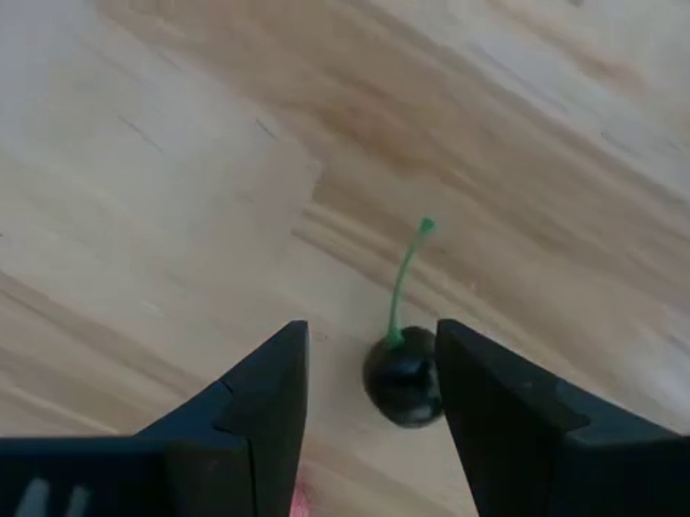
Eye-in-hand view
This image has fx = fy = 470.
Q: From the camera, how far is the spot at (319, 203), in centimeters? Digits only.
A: 12.6
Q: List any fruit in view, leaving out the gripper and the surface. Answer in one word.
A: Cherry
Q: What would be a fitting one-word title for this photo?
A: Cherry
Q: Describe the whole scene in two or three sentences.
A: A dark, shiny cherry with a green stem rests on a light wooden surface with brown grain. Two black gripper jaws reach in from the bottom of the photo, and the right one slightly overlaps the cherry. A bit of something pinkish-red peeks in at the bottom edge.
